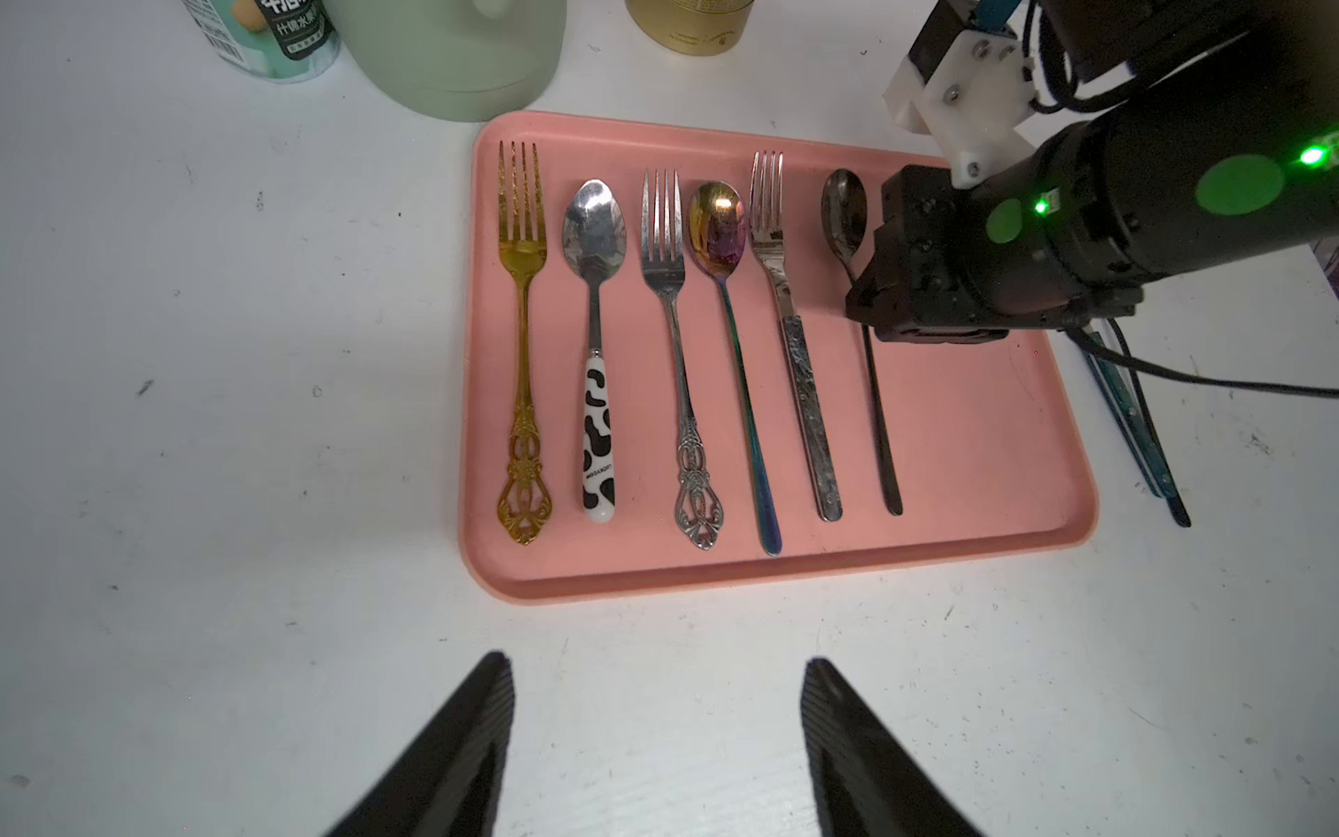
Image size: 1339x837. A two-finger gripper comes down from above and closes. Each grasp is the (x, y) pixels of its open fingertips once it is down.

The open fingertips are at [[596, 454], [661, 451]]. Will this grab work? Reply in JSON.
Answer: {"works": false, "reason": "finger_hits_object"}

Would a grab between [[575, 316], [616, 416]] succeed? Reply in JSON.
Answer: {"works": false, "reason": "slips"}

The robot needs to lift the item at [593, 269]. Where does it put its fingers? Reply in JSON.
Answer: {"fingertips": [[548, 357], [640, 347]]}

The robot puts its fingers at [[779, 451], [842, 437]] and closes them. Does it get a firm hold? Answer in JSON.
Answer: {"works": true}

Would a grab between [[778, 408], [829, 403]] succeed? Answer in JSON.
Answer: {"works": true}

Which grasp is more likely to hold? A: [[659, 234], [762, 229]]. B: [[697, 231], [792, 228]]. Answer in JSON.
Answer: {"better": "A", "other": "finger_hits_object"}

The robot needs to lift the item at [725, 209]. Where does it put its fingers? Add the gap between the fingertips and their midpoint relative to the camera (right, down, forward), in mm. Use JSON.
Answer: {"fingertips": [[672, 241], [753, 234]], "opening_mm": 56, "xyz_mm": [33, -102, 300]}

